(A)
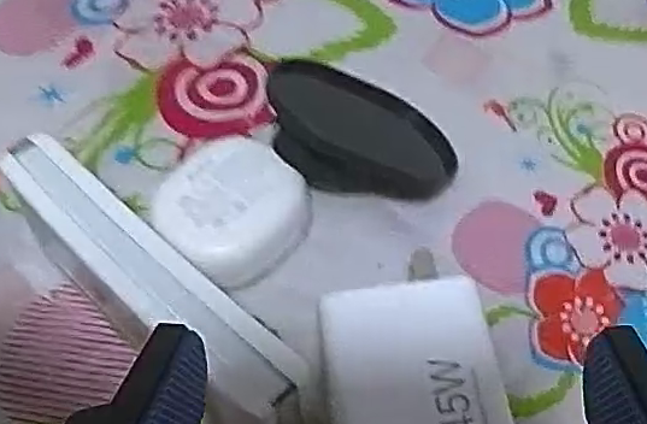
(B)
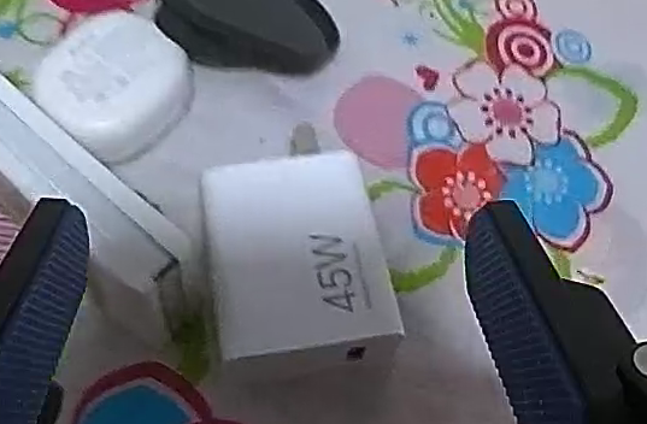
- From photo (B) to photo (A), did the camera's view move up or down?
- up
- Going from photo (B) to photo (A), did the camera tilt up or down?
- up
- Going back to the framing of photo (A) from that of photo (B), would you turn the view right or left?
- left
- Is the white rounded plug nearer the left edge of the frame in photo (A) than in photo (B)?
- no
